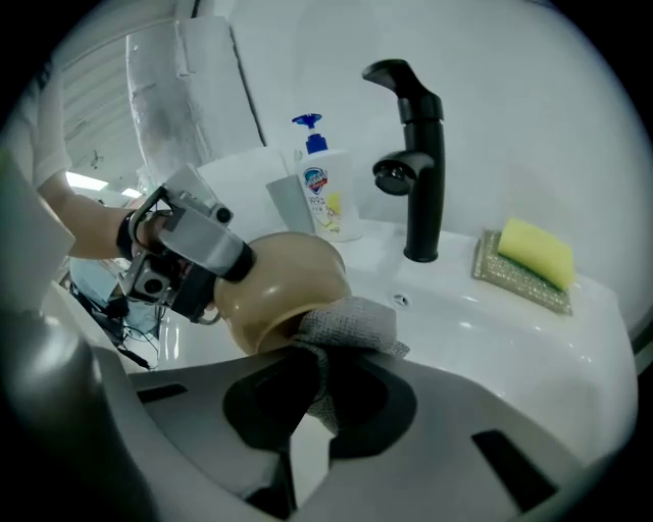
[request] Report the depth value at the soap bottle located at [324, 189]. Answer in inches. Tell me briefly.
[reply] Roughly 8.3 inches.
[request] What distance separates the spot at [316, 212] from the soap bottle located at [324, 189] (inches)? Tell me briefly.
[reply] It's about 1.8 inches.
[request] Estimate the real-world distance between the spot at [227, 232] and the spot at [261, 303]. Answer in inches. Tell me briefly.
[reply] Somewhere around 1.8 inches.
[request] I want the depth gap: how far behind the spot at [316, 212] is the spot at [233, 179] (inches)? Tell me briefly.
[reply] The gap is 3.7 inches.
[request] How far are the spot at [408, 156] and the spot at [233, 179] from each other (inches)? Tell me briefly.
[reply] approx 16.8 inches
